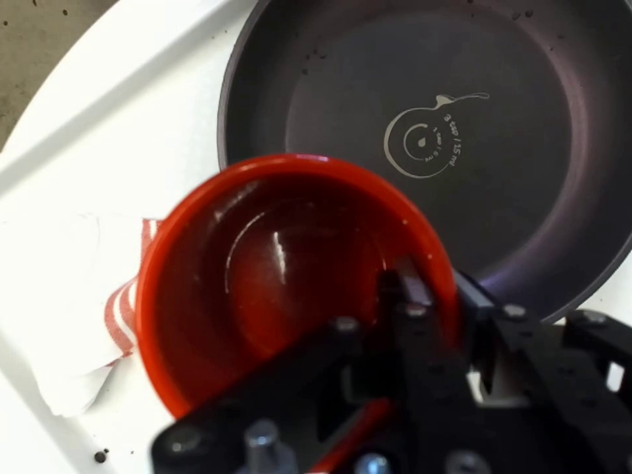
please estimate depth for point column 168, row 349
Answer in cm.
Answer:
15.4cm
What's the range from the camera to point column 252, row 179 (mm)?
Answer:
147mm
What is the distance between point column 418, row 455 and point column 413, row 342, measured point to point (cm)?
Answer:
3.3cm
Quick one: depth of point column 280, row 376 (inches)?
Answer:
4.0in
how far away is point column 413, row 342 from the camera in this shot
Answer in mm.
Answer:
109mm
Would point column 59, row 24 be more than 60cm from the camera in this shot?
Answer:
Yes
